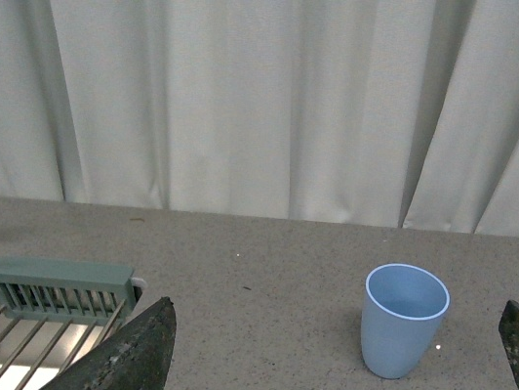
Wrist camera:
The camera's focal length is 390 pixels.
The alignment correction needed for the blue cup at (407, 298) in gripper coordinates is 11 centimeters to the right and 19 centimeters down.
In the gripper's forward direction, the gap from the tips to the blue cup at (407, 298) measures 25 centimeters.
